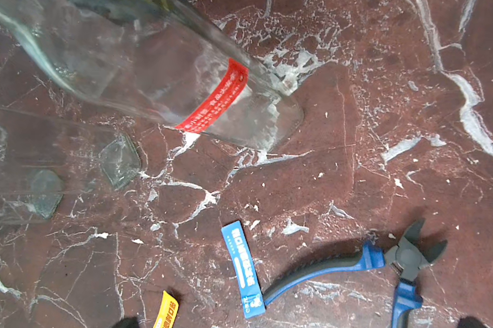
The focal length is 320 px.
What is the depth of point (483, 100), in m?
0.247
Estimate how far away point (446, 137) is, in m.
0.253
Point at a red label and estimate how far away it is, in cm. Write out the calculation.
Location: (216, 104)
Opposite edges: (190, 132), (243, 65)
Span in pixels = √((243 − 190)² + (132 − 65)²) = 85 px
Real span ≈ 4.7 cm
Distance = focal length × real span ÷ span in pixels = 320 × 4.7 ÷ 85 = 17.7 cm
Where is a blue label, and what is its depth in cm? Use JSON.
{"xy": [232, 232], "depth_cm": 30.6}
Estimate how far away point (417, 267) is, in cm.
23.5
